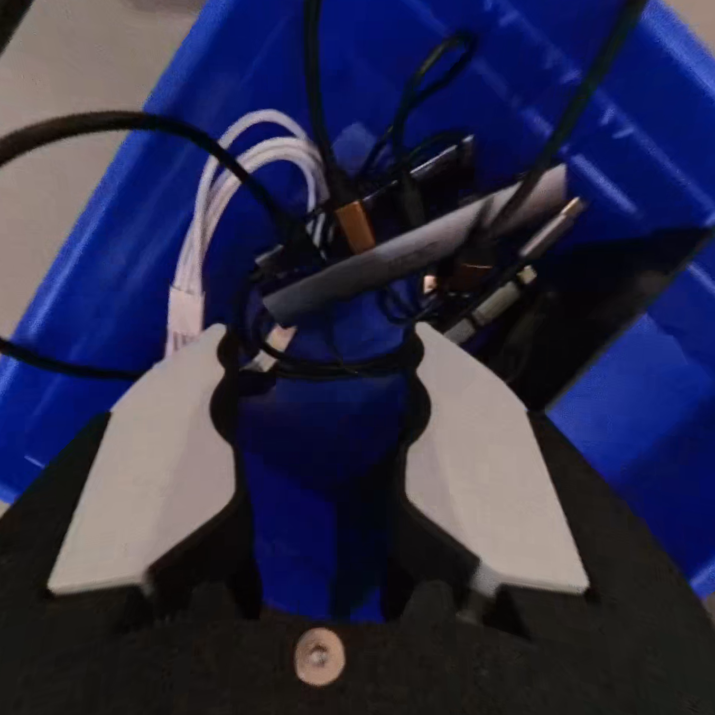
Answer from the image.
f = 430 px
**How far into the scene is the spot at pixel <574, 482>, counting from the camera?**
That's 8 cm.

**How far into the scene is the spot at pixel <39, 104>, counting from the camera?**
That's 18 cm.

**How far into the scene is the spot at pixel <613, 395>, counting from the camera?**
That's 24 cm.

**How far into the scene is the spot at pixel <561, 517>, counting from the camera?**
That's 7 cm.

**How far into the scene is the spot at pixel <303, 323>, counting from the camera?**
That's 21 cm.

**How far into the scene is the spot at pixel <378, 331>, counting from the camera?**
That's 22 cm.

